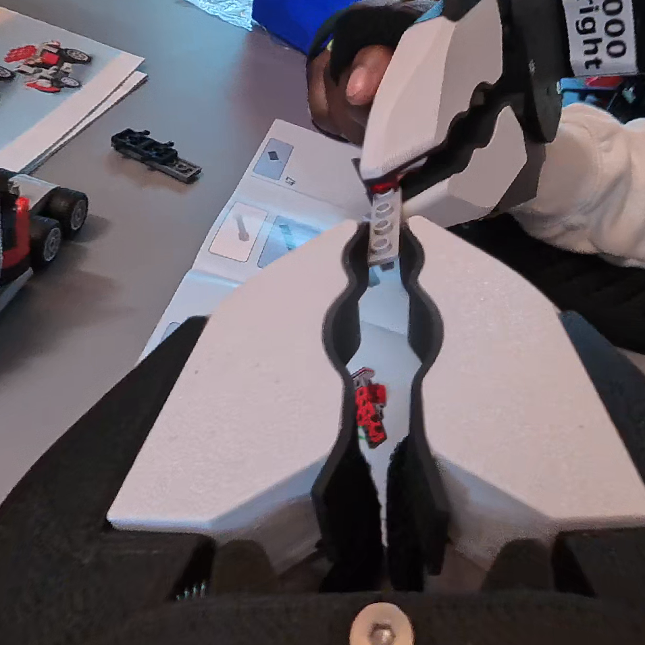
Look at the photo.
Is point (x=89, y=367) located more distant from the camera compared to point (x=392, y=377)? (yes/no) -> No
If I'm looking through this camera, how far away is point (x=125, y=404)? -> 8.4 cm
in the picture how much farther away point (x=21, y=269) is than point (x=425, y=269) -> 11.1 cm
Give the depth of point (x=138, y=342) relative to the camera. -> 23.3 cm
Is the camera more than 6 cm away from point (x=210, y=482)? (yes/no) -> Yes
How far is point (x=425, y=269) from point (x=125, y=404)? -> 5.7 cm
